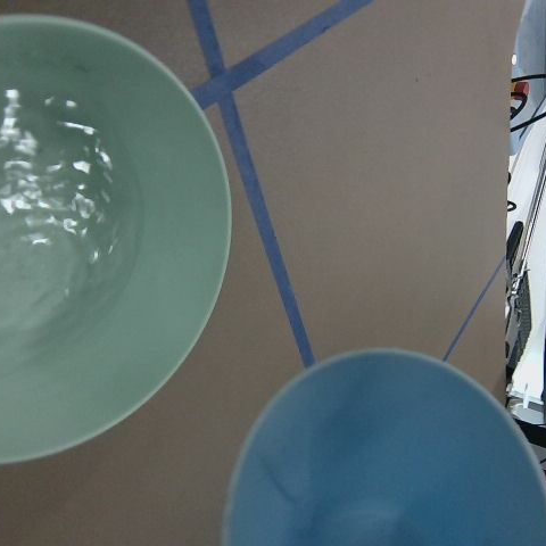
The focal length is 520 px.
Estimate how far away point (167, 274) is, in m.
0.20
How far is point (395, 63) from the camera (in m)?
0.36
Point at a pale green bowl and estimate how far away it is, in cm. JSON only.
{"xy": [99, 196], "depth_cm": 19.2}
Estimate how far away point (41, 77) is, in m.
0.16
